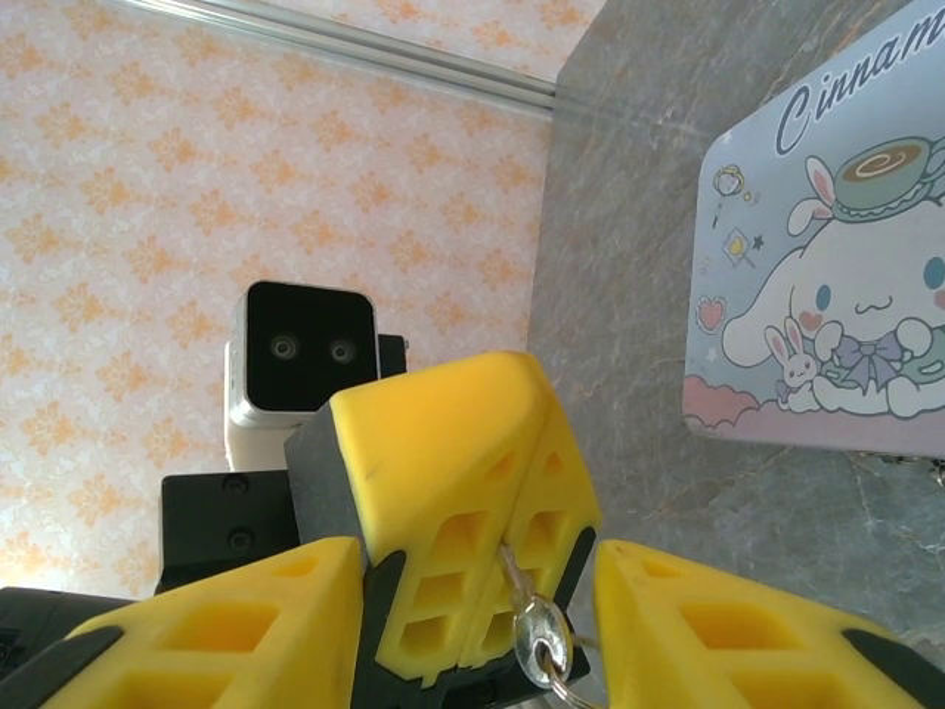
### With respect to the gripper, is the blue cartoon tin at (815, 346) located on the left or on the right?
Right, I think.

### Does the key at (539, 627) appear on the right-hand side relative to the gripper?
Yes.

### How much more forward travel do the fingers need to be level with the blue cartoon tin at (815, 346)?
9.3 centimeters along the approach axis.

